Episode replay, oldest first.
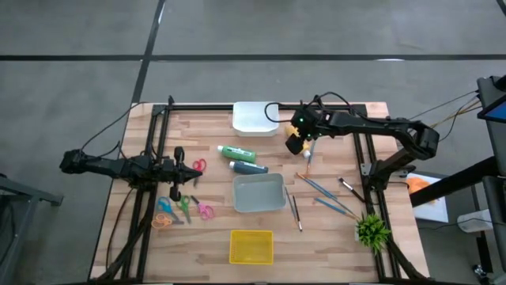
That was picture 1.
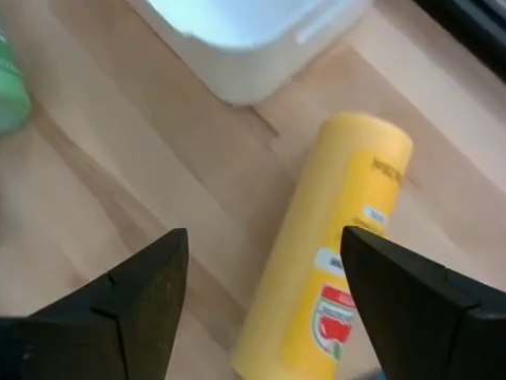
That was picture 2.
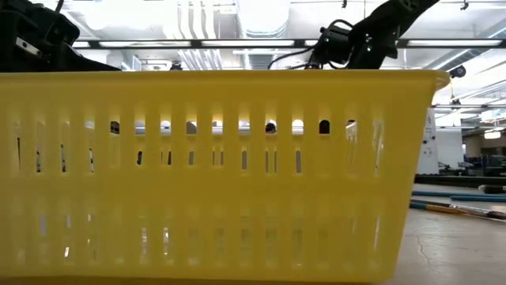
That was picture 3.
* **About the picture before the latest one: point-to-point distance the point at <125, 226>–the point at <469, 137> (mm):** 220
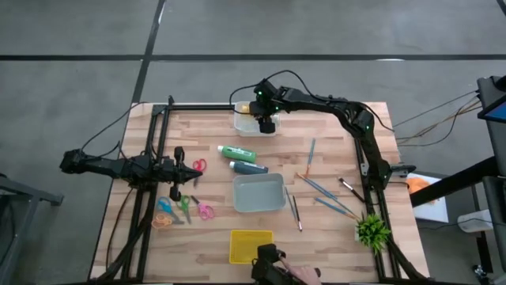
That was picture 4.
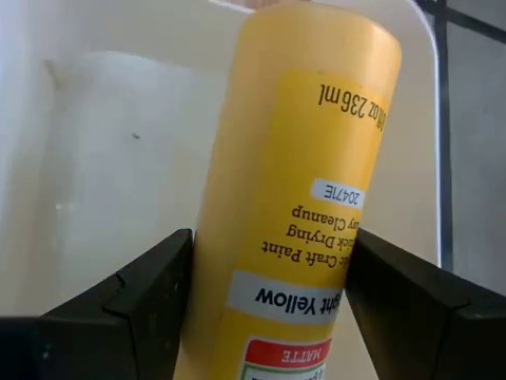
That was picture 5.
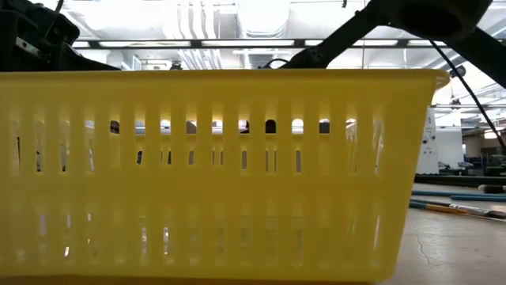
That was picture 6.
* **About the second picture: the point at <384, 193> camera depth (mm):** 170
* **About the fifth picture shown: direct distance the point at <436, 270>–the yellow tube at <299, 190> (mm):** 34
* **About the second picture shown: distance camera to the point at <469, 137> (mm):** 216
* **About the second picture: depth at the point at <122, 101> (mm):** 220
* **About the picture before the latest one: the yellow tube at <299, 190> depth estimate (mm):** 80
